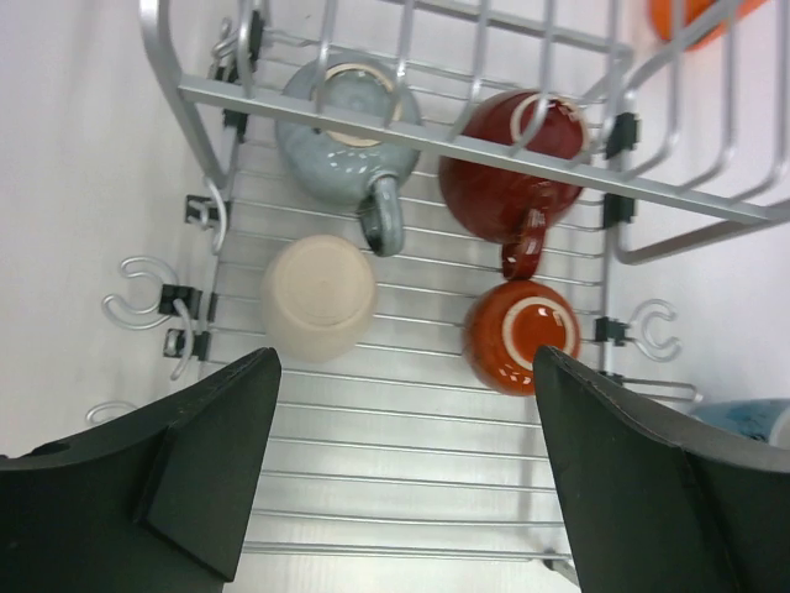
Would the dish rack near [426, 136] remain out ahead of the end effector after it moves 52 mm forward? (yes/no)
yes
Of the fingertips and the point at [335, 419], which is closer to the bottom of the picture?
the point at [335, 419]
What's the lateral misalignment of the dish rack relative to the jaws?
right: 9 mm
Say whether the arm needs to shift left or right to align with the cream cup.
left
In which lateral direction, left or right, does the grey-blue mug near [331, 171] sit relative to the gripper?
left
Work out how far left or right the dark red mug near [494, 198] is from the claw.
right: 61 mm
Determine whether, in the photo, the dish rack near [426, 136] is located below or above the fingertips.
above
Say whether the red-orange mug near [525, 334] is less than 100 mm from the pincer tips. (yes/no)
no
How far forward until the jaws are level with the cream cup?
76 mm
